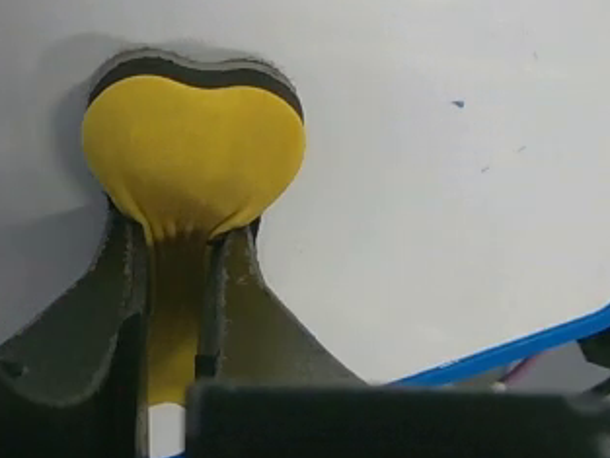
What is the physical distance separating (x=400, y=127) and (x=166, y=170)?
51 millimetres

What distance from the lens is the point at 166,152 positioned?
0.408 feet

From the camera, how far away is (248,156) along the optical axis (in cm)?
12.6

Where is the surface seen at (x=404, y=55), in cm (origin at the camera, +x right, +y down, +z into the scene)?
(1.9, -3.3, 14.5)

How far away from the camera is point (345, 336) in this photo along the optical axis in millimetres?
175

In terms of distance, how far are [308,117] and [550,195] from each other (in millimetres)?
56

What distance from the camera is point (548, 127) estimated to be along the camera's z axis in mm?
158

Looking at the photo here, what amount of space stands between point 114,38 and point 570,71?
8.9 cm

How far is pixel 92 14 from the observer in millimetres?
129

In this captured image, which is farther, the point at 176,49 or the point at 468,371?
the point at 468,371

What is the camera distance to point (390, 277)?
0.169m

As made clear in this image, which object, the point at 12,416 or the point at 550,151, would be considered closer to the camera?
the point at 12,416

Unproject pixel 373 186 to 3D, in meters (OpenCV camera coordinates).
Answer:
(0.014, -0.009, 0.158)

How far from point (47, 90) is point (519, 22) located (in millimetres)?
90

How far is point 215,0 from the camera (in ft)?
0.433

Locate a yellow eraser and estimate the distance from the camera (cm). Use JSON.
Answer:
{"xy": [191, 152], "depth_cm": 12.5}

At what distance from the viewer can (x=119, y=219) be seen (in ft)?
0.430

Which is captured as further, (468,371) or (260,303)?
(468,371)
